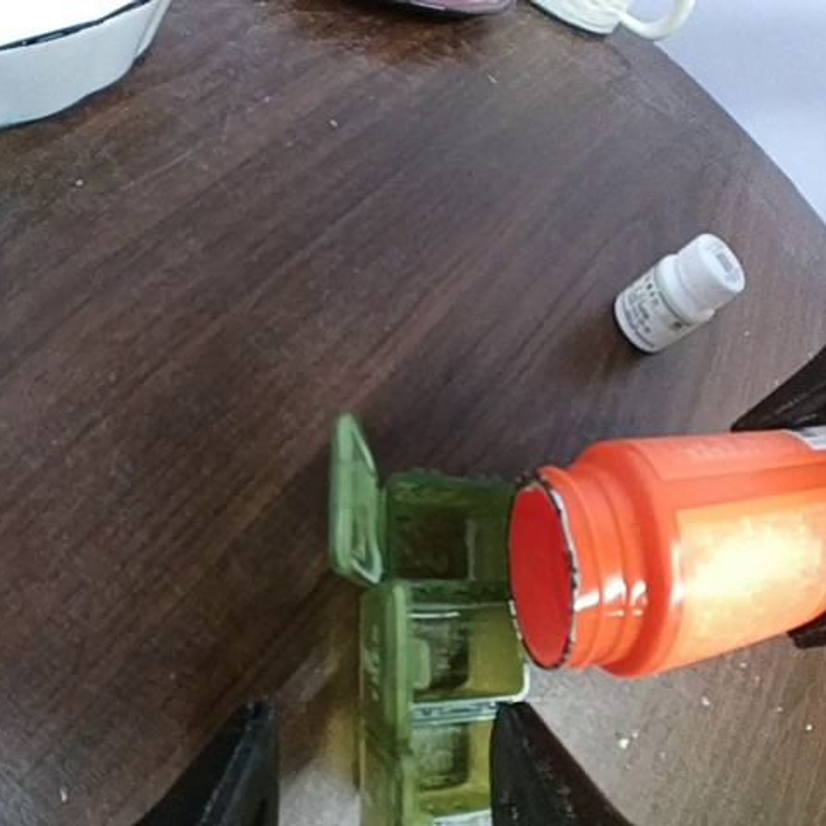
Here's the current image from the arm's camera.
the orange bottle near x=665, y=554 or the small white bottle near x=677, y=296 closer to end-of-arm tool: the orange bottle
